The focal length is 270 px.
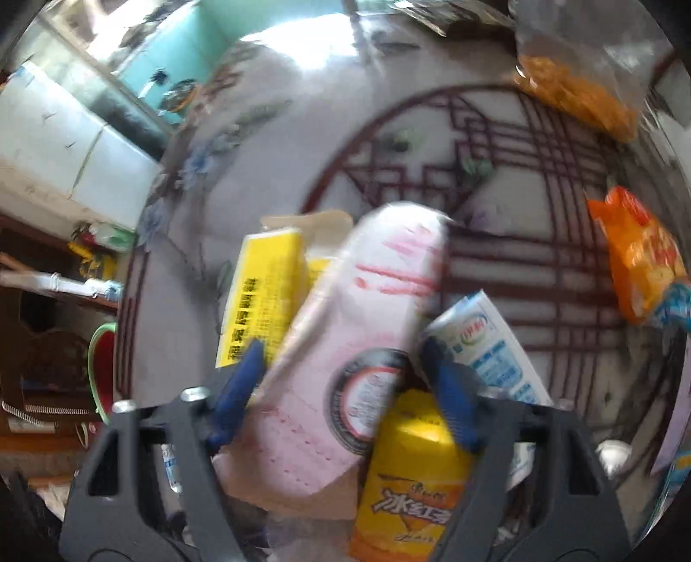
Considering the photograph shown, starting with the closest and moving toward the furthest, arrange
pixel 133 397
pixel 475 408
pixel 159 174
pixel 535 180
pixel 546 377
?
1. pixel 475 408
2. pixel 546 377
3. pixel 535 180
4. pixel 133 397
5. pixel 159 174

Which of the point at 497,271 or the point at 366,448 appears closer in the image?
the point at 366,448

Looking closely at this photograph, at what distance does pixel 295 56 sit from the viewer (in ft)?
0.89

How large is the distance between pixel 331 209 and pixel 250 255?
0.247ft

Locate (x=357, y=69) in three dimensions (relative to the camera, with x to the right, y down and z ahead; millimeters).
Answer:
(15, -224, 234)

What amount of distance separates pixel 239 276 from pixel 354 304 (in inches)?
3.04

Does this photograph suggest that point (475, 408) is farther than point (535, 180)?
No

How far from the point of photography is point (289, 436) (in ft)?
0.27

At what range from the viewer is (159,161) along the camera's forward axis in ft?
4.71

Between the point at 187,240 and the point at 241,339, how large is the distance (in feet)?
0.53

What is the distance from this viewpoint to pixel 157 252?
0.24 m

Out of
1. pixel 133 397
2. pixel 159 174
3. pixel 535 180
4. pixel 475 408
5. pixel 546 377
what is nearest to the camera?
pixel 475 408

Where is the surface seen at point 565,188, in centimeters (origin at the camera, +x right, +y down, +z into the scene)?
(18.3, -6.8, 15.5)

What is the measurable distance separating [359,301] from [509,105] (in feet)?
0.81

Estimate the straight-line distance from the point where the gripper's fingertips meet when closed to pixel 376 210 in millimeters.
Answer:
102

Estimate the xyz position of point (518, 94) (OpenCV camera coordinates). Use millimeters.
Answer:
(180, -183, 184)

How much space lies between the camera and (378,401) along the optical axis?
3.29 inches

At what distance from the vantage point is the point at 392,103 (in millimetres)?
210

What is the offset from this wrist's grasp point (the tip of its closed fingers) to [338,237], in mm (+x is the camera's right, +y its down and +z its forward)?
(-5, -59, 49)

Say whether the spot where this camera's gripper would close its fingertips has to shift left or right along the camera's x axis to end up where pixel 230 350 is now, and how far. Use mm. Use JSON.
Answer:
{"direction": "left", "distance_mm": 59}

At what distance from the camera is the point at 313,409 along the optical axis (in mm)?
86

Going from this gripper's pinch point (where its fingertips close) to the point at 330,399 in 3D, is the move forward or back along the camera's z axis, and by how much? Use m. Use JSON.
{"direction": "back", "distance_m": 0.043}

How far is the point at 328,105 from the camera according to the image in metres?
0.23

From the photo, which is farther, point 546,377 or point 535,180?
point 535,180

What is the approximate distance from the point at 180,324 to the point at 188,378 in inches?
1.97

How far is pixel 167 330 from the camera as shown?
0.21 m

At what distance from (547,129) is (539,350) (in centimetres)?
19.9
